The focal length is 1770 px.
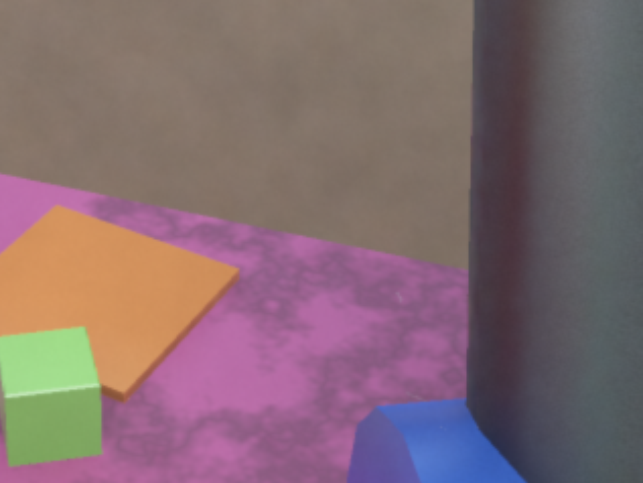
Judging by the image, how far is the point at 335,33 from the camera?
0.938 m

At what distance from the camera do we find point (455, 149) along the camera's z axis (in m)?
0.959

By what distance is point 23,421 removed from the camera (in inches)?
21.28

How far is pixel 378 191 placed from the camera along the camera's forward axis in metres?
0.988

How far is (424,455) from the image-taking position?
0.360m
